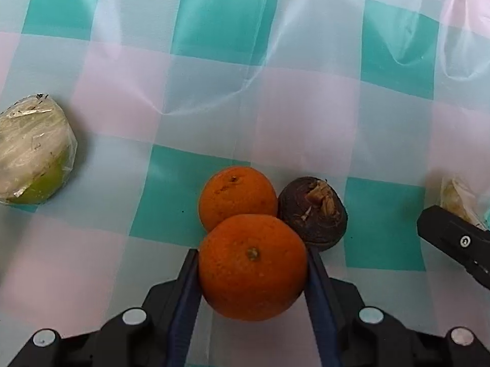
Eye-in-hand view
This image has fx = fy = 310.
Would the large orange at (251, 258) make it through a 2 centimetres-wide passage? Nope.
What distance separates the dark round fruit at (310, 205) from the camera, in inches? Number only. 6.0
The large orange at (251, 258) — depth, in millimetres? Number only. 98
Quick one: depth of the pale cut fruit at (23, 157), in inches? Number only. 4.8
